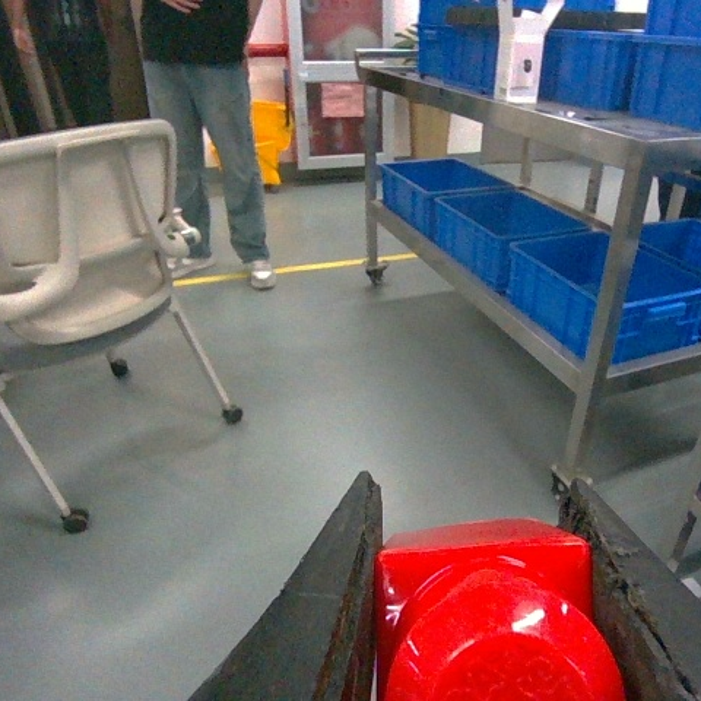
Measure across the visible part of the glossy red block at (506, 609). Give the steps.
Physical span ≈ 3.0 cm
Edges: (376, 609), (592, 609)
Apparent span = 592 - 376 = 216 px
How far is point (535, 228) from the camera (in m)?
1.935
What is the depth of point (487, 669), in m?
0.062
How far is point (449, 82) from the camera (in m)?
1.839
